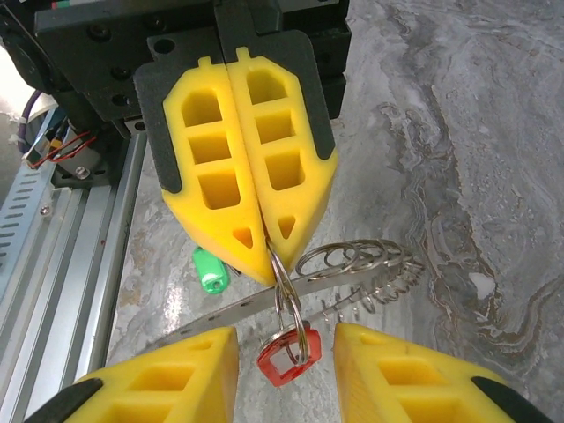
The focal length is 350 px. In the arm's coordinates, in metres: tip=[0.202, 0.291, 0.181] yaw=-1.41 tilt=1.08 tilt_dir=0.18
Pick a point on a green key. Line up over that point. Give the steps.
Green key: pixel (214, 278)
Where the gripper would land: (296, 414)
Offset right in the picture: about -0.064 m
Offset up in the picture: about 0.098 m
Picture right, in the arm's axes = (cos(yaw), sin(yaw)) = (cos(-1.41), sin(-1.41)) = (0.160, -0.987)
Picture up, in the arm's axes = (-sin(yaw), cos(yaw)) = (0.987, 0.160)
Move = offset right * picture right + offset up * picture up = -0.064 * (0.160, -0.987) + 0.098 * (0.987, 0.160) = (0.086, 0.079) m
New position = tip + move = (0.202, 0.291) + (0.086, 0.079) = (0.288, 0.370) m
Distance to move = sqrt(0.086^2 + 0.079^2) = 0.117 m
Lined up already (within 0.02 m)? 0.117 >= 0.02, so no
